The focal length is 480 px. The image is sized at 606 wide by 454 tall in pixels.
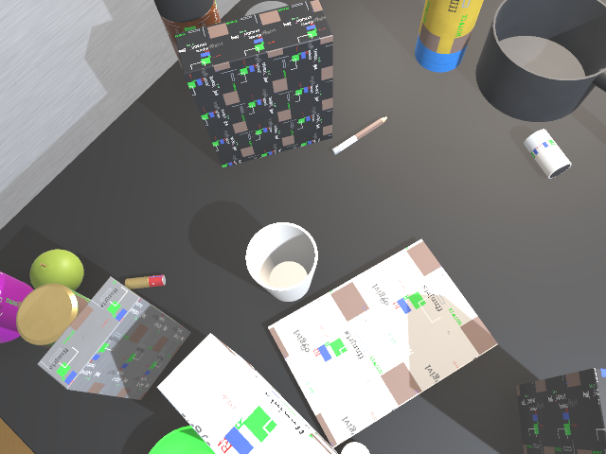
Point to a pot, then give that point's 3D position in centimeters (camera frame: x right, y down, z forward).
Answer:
(545,51), at (37.9, -27.4, 75.0)

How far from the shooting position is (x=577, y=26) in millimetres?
713

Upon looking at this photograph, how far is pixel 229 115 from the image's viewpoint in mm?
601

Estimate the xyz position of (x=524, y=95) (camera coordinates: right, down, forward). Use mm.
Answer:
(305, -182, 663)

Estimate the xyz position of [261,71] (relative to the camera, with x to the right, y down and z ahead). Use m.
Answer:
(-0.047, -0.177, 0.546)

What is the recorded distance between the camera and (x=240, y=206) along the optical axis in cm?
67.8

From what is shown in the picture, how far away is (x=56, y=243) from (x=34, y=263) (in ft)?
0.234

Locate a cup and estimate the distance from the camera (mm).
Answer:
(282, 260), 634 mm

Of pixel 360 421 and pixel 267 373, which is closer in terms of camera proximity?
pixel 360 421

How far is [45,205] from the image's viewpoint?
695 mm

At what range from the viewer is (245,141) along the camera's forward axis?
660 millimetres

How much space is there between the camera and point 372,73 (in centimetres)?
75.6

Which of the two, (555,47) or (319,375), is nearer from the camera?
(319,375)

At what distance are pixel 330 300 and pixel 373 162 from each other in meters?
0.216

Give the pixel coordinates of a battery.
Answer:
[547, 153]

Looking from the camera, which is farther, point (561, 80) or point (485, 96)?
point (485, 96)

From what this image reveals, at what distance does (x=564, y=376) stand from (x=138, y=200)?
56.8cm

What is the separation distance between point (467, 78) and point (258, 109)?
13.75 inches

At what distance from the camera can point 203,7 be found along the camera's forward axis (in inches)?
24.03

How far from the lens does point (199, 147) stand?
0.720 meters
